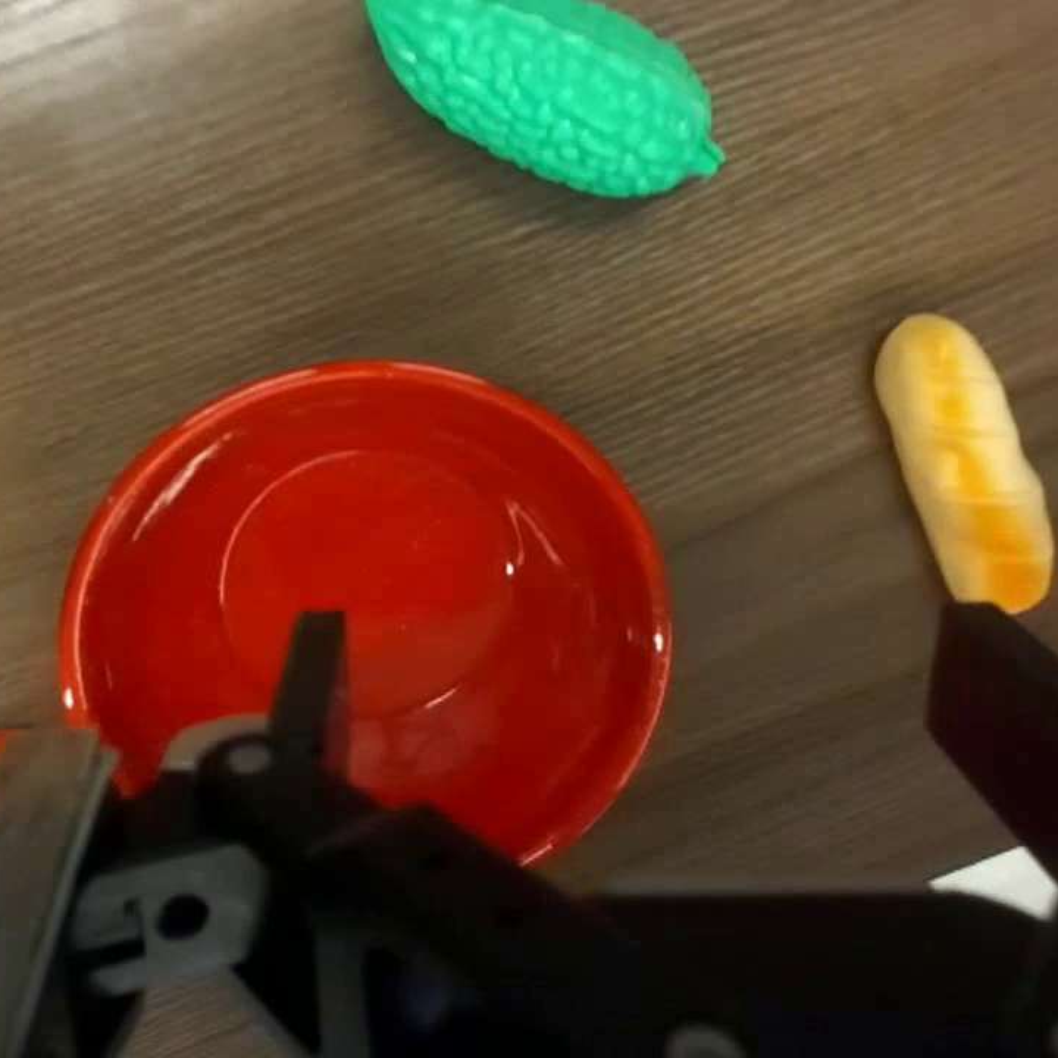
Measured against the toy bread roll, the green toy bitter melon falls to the left in the image.
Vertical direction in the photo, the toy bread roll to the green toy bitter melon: up.
